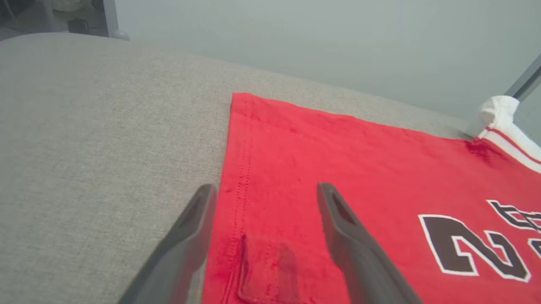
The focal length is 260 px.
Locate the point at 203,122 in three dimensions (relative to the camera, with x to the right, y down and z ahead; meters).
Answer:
(-0.057, -0.025, 0.222)

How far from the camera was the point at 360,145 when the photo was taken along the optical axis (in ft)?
0.777

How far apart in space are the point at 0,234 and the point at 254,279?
132mm

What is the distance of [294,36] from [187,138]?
0.487 m

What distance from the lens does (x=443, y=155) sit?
9.84 inches

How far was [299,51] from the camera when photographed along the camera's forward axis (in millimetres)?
623

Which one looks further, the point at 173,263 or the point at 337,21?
the point at 337,21

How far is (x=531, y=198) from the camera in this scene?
0.236 m

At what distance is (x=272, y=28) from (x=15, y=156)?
543mm

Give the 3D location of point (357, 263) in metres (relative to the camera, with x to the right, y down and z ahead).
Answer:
(0.024, 0.031, 0.068)

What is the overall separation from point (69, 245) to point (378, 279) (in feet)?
0.479

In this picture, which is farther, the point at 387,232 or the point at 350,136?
the point at 350,136

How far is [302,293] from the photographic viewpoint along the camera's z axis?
12.5 centimetres

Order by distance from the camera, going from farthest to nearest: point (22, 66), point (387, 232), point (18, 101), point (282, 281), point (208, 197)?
point (22, 66) > point (18, 101) > point (387, 232) > point (282, 281) > point (208, 197)

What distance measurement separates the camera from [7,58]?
0.798 ft

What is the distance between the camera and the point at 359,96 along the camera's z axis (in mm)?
342

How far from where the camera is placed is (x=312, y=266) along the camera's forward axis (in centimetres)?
13.7

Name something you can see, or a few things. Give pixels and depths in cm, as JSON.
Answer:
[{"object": "red cloth", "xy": [292, 192], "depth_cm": 17.7}]
